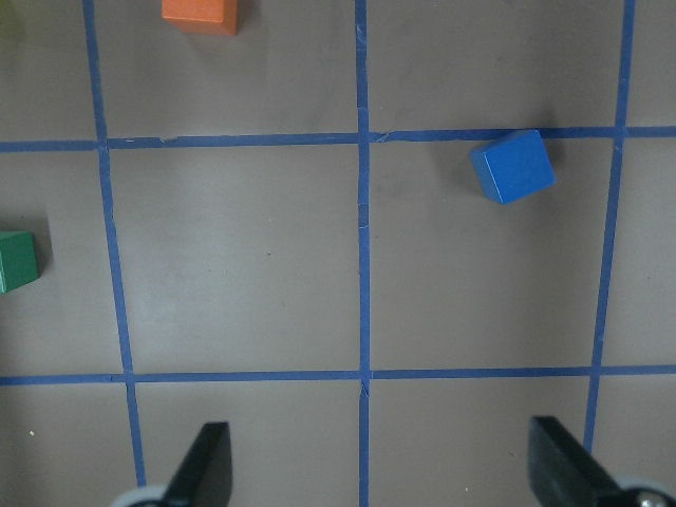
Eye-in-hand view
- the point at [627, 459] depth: 0.527 metres
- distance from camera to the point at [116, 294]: 0.493 metres
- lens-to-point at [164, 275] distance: 0.488 metres
